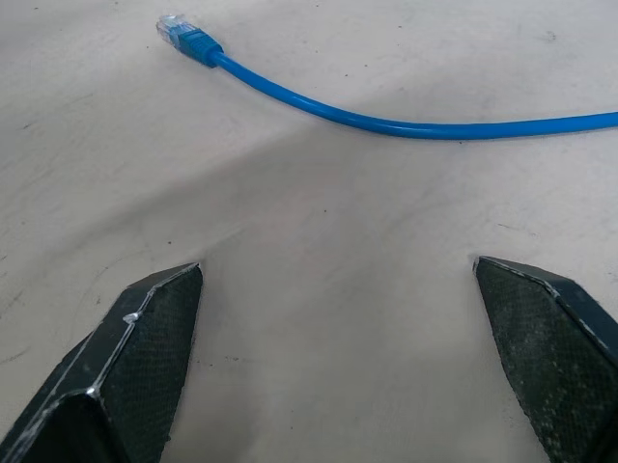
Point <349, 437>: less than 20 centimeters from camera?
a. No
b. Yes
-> b.
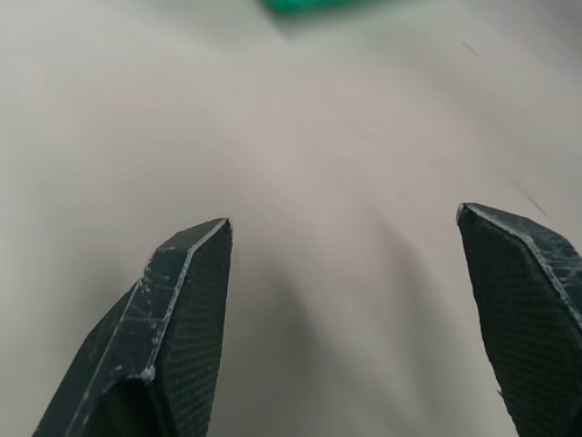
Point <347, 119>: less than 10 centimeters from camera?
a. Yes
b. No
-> b.
